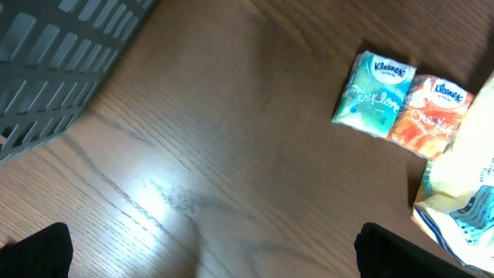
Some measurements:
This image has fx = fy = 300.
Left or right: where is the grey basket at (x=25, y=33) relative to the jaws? For the grey basket at (x=25, y=33), it's left.
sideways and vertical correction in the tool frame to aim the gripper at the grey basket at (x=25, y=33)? It's 3.8 inches to the left and 2.1 inches up.
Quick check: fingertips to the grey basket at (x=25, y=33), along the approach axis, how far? About 3.6 inches.
